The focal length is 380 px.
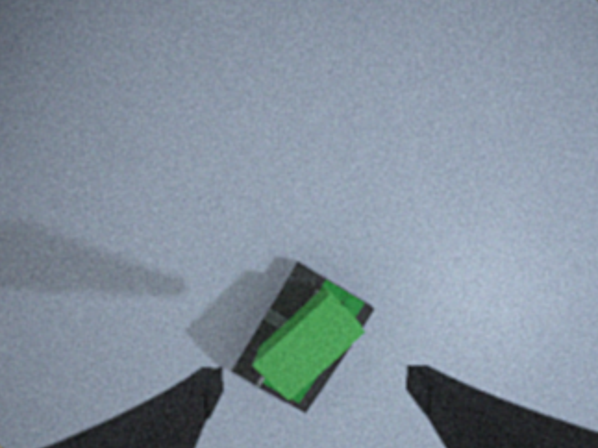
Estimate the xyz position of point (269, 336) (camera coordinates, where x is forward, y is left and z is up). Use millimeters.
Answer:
(259, 21, -79)

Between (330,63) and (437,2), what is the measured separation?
126 millimetres

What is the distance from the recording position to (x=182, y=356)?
280 mm

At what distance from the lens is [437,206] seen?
285 millimetres

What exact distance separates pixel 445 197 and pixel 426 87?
0.092 m

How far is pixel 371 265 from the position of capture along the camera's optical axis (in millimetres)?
283

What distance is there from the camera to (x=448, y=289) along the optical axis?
11.10 inches

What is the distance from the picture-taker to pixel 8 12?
11.74 inches

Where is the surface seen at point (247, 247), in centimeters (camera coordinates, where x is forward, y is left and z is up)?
(28.4, 3.9, -1.7)

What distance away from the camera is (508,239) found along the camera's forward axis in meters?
0.284

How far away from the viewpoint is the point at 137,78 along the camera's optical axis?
0.292 meters

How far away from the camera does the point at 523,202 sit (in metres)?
0.285
